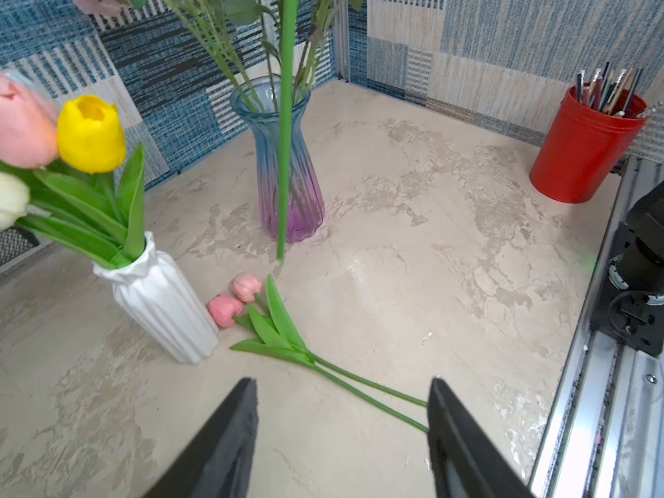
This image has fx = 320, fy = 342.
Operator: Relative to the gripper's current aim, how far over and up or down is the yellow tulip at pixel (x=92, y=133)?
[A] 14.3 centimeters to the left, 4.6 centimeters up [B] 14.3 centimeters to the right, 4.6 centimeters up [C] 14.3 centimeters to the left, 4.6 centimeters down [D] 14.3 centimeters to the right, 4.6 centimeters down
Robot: [A]
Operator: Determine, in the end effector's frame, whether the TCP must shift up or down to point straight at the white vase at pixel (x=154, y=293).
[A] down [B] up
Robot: [A]
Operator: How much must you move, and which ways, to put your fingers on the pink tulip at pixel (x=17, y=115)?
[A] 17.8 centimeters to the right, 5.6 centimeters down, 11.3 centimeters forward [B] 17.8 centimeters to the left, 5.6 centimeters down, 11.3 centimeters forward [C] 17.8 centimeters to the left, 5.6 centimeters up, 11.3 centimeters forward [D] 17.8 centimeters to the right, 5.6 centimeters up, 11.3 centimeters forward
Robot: [C]
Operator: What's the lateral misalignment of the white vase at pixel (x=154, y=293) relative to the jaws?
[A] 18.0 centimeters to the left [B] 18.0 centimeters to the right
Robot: [A]
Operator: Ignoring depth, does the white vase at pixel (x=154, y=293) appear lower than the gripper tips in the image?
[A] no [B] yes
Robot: [A]
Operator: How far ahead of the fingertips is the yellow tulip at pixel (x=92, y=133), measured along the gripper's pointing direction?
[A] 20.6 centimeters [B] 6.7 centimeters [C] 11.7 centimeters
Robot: [C]
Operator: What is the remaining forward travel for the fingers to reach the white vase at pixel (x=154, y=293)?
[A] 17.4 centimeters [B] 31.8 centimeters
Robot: [A]
